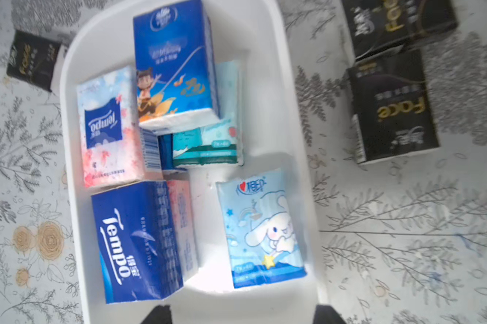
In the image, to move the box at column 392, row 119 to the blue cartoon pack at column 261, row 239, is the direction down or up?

down

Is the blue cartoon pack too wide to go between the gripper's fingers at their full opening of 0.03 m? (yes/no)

yes

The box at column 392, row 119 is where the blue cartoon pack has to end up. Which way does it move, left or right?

right

